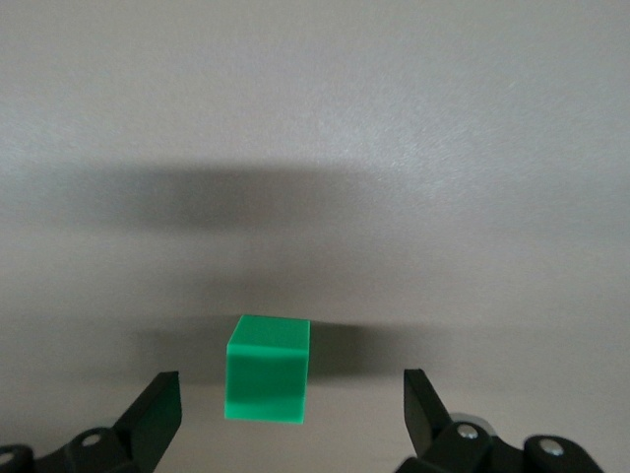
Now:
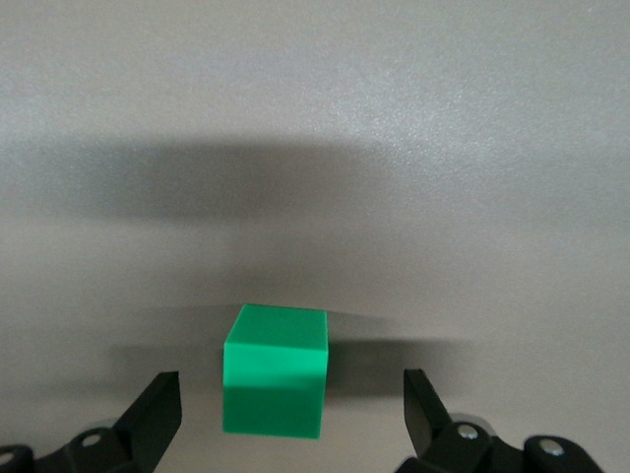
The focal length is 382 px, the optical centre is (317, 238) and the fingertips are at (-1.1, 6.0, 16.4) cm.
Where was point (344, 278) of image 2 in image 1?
[335, 281]
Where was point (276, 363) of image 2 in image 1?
[270, 361]
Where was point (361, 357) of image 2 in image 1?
[349, 342]
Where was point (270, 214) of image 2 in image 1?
[267, 229]
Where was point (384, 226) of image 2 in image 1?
[373, 238]
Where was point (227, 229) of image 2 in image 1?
[228, 241]
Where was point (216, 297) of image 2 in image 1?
[218, 299]
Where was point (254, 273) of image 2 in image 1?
[253, 279]
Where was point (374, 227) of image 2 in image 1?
[364, 239]
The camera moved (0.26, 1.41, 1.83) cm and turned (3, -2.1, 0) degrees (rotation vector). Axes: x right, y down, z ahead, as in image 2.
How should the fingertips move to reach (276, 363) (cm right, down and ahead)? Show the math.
Same point in image 1: (270, 361)
Lens distortion: small
With the camera's turn undone = (270, 361) rotated by (-3, 2.1, 0) degrees = (283, 383)
Parallax in y = 383 - 363 = 20 px
Pixels from centre = 383 - 238 = 145 px
Depth = (focal length · move down - pixels from centre · move ahead) / parallax = (382 · 1.41 - 145 · 1.83) / 20 = (538.62 - 265.35) / 20 = 273.27 / 20 = 13.7 cm
Right of the camera = (x - centre x) · depth / focal length = (276 - 317) · 13.7 / 382 = -1.5 cm
Down from the camera = (y - centre y) · depth / focal length = (363 - 238) · 13.7 / 382 = 4.5 cm
From the fingertips = (right, down, depth) - fingertips = (-1.5, 4.5, 13.7) - (-1.1, 6.0, 16.4) = (-0.4, -1.5, -2.7) cm
Between the fingers? maybe
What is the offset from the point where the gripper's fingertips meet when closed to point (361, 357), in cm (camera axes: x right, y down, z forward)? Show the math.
Same point in image 1: (349, 342)
Lens distortion: small
With the camera's turn undone = (349, 342) rotated by (-3, 2.1, 0) degrees = (364, 364)
Parallax in y = 364 - 357 = 7 px, too small to triangulate
Depth ≈ 16.0 cm
Right of the camera = (x - centre x) · depth / focal length = (361 - 317) · 16.0 / 382 = 1.8 cm
Down from the camera = (y - centre y) · depth / focal length = (357 - 238) · 16.0 / 382 = 5.0 cm
From the fingertips = (right, down, depth) - fingertips = (1.8, 5.0, 16.0) - (-1.1, 6.0, 16.4) = (2.9, -1.0, -0.4) cm
Between the fingers? maybe
